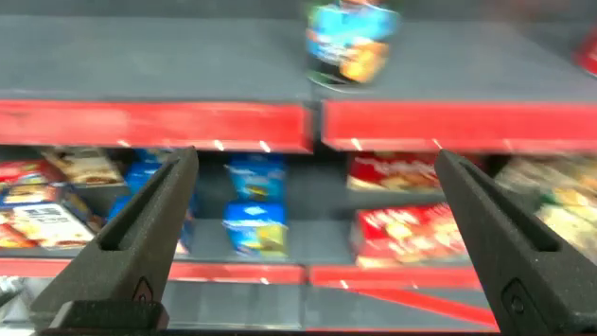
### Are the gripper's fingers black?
Yes, both of the gripper's fingers are black.

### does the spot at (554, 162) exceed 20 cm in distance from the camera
yep

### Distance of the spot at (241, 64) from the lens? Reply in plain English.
From the lens, the spot at (241, 64) is about 28.5 cm away.

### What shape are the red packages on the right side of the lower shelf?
They are rectangular, like boxes.

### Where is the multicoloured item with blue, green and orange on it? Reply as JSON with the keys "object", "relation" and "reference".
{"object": "multicoloured blue, green and orange item", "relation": "on", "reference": "upper grey shelf"}

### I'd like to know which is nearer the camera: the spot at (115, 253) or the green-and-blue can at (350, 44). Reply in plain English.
When the spot at (115, 253) and the green-and-blue can at (350, 44) are compared by distance to the camera, the closer is the spot at (115, 253).

